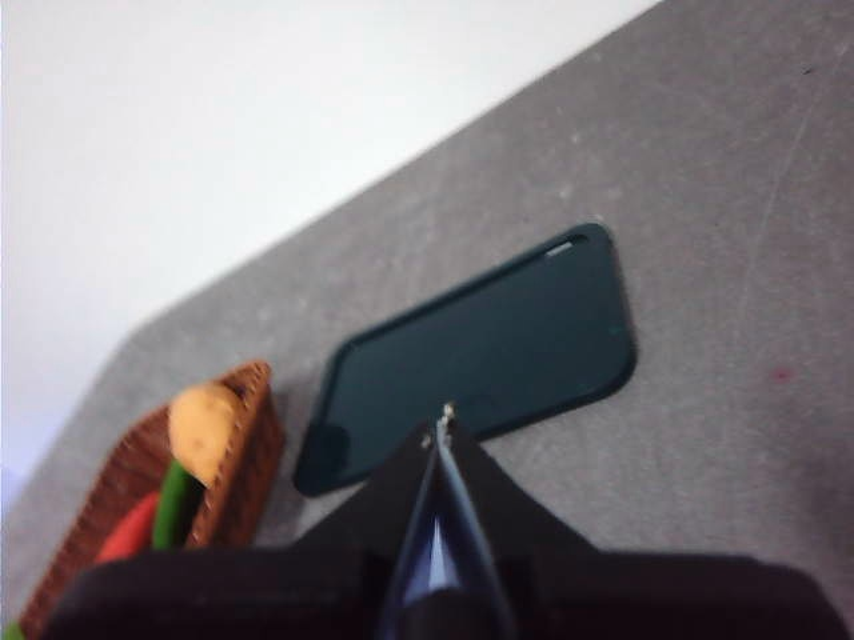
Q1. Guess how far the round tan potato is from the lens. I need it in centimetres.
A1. about 47.7cm

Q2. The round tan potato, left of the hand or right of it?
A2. left

